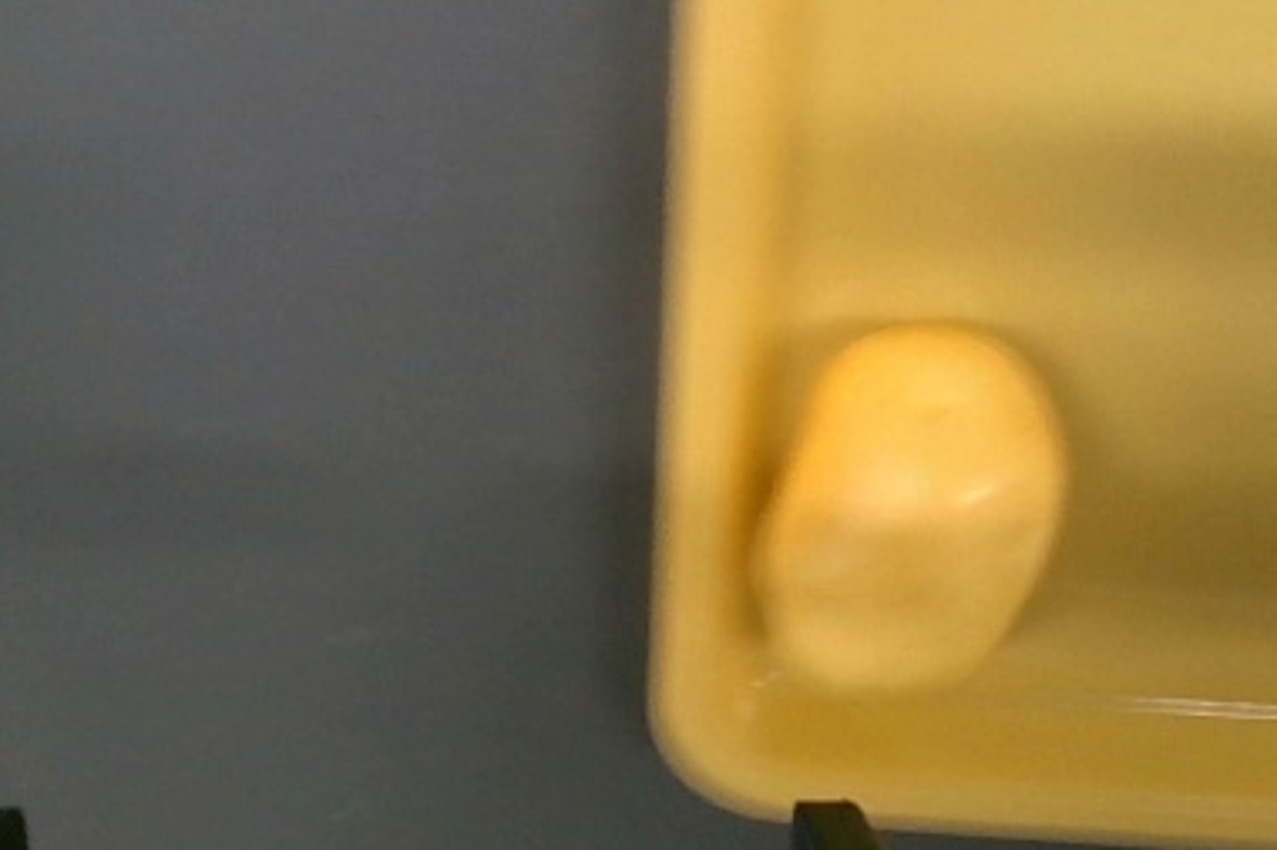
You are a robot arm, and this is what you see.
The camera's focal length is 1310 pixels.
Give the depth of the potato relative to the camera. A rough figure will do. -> 298 mm.
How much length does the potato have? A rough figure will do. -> 96 mm.
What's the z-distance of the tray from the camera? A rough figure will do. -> 299 mm.
